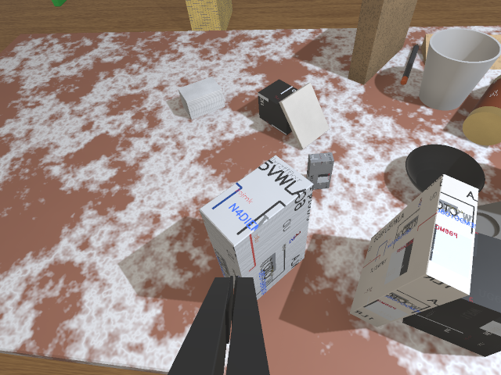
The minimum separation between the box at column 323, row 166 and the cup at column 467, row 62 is 0.215 m.
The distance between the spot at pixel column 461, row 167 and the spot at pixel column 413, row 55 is 0.274 m.
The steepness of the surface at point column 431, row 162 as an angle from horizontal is 49°.
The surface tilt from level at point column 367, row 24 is 90°.
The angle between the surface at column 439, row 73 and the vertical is 9°.
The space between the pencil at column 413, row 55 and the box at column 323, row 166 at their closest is 0.250 m.
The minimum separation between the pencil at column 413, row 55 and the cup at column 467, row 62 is 0.024 m.
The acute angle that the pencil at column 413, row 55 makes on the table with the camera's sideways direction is 63°.
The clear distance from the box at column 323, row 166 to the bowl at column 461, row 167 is 0.091 m.
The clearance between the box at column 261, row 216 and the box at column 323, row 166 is 0.076 m.
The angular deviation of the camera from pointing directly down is 38°.
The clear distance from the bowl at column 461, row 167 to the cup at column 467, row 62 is 0.105 m.
